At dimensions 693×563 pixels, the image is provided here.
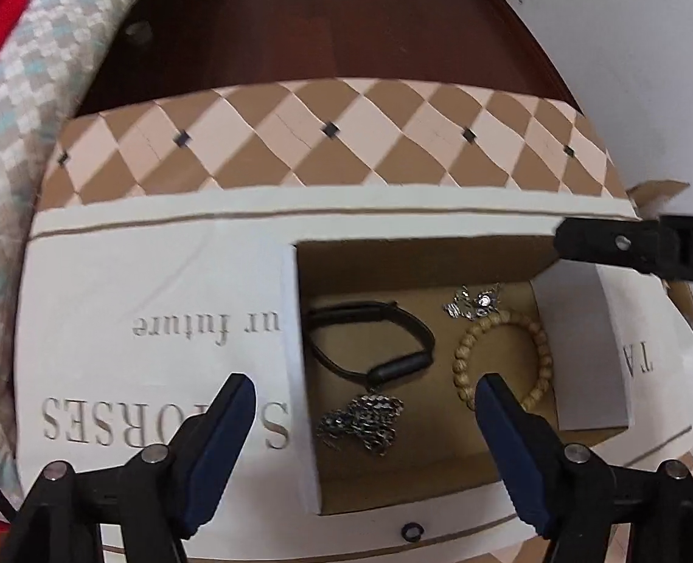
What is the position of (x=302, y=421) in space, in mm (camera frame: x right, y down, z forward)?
(-18, 56, 141)

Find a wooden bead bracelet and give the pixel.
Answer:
(507, 355)

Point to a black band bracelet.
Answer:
(370, 337)

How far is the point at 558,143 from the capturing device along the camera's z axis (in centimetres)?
31.6

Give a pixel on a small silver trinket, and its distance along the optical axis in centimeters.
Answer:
(473,302), 24.2 centimeters

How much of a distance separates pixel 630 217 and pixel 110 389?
1.549 feet

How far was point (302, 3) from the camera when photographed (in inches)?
41.26

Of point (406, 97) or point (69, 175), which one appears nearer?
point (69, 175)

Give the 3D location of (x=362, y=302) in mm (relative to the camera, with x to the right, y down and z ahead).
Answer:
(9, 12, 215)

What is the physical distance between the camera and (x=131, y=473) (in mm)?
66

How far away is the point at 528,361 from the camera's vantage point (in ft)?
0.765

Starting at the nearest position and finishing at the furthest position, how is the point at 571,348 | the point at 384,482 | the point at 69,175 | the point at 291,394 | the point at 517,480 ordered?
the point at 517,480
the point at 291,394
the point at 384,482
the point at 571,348
the point at 69,175

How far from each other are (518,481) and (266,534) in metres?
0.170

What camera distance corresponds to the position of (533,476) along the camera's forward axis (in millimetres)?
69

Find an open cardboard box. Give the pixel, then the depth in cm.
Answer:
(421,486), 15.4 cm

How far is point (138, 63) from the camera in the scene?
87.8cm

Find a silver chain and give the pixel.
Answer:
[361,422]

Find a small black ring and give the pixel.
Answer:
(412, 530)

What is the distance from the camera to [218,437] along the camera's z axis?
8.6cm

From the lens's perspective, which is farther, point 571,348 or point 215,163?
point 215,163

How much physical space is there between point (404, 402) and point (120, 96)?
43.14 inches

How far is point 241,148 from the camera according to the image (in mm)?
265

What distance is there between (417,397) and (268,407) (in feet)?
0.295
